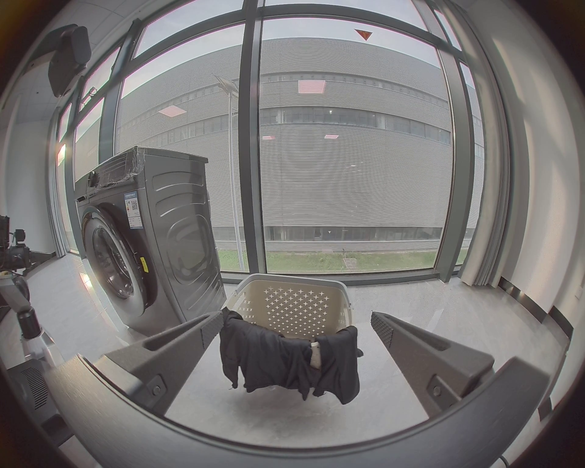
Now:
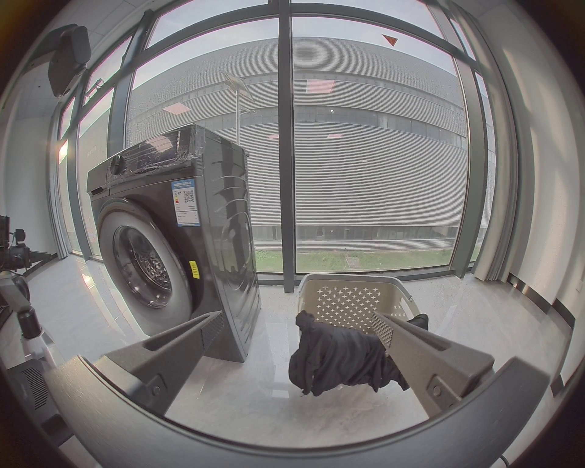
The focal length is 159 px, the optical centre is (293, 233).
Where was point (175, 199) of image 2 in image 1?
[127, 207]
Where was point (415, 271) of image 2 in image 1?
[394, 273]
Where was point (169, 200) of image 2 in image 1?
[124, 208]
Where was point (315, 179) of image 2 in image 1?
[280, 180]
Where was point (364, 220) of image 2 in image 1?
[333, 221]
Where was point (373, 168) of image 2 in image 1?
[340, 167]
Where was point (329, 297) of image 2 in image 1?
[276, 298]
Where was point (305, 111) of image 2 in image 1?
[270, 114]
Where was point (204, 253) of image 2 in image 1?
[150, 251]
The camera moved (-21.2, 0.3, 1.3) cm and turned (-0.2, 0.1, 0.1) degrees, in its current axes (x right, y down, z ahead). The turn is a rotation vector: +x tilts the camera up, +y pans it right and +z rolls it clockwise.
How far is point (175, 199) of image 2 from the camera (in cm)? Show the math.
Same point in image 1: (127, 207)
Lens distortion: too large to triangulate
Depth ≈ 31.5 cm
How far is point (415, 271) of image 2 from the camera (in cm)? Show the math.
Same point in image 1: (394, 273)
Lens distortion: too large to triangulate
Depth ≈ 106.3 cm
